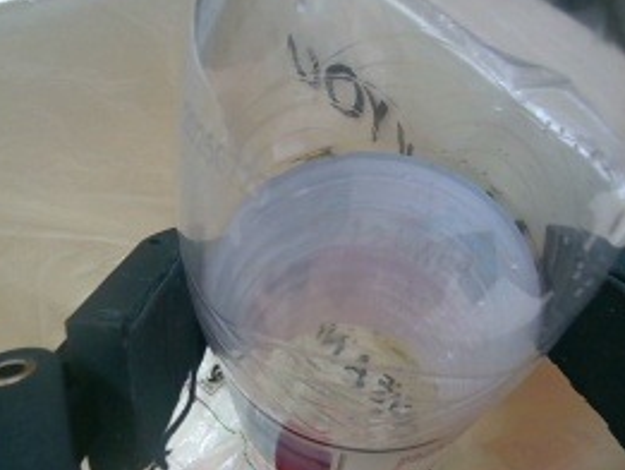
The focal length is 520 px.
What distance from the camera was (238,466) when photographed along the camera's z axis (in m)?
0.196

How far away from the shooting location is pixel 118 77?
150mm

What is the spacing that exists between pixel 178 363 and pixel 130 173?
112mm

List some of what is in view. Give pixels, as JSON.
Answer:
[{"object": "clear plastic bottle", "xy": [396, 248]}, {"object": "crumpled clear bag", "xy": [180, 464]}]

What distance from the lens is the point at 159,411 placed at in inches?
3.02

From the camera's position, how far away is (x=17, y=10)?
0.123 m

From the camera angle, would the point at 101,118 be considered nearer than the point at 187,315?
No

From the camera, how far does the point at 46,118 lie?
14.5 cm

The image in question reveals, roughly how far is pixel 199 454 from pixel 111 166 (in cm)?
11.0

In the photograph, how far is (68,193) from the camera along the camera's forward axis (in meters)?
0.168

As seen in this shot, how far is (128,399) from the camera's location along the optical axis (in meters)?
0.069

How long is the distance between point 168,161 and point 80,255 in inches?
1.86

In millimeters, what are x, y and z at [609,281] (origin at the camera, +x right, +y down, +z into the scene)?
(46, 7, 80)

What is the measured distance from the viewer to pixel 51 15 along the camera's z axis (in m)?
0.127

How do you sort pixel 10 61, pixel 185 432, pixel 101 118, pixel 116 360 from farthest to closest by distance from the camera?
pixel 185 432, pixel 101 118, pixel 10 61, pixel 116 360

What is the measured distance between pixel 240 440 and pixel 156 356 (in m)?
0.139

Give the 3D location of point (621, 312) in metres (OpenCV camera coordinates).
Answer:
(0.046, 0.012, 0.077)

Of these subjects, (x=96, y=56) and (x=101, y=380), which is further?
(x=96, y=56)
